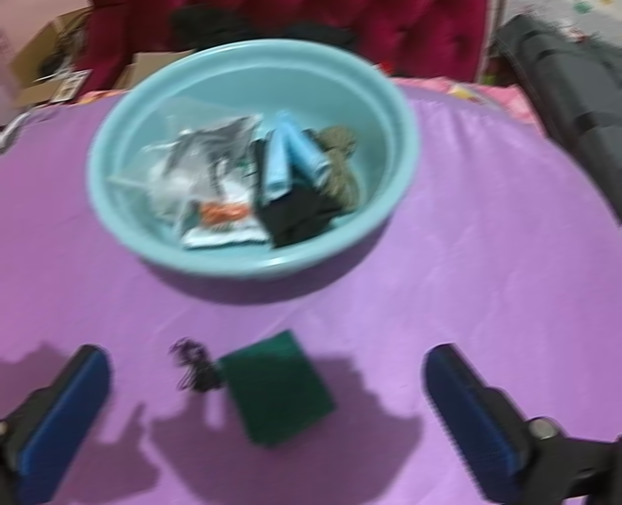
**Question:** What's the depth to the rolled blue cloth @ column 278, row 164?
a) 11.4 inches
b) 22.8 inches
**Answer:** a

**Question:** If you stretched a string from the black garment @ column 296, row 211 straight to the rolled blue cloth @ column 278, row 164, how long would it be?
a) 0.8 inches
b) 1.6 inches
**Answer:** b

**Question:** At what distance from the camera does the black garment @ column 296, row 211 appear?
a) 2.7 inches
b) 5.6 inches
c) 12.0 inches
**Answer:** c

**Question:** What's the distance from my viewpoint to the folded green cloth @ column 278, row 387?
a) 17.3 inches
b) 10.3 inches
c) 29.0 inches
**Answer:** b

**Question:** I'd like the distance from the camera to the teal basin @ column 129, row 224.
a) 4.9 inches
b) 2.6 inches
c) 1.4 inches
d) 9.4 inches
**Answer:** d

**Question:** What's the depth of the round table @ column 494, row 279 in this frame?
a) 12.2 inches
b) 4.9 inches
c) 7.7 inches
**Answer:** a

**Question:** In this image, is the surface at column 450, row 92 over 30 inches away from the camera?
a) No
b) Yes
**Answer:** a

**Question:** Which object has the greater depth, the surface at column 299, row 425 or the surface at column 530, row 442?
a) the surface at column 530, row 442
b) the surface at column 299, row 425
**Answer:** b

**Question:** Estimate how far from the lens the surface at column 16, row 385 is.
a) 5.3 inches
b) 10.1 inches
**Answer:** b

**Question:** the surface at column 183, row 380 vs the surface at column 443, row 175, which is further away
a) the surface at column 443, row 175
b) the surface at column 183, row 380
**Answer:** a

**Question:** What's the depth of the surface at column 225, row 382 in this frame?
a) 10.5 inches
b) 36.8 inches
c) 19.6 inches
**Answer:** a

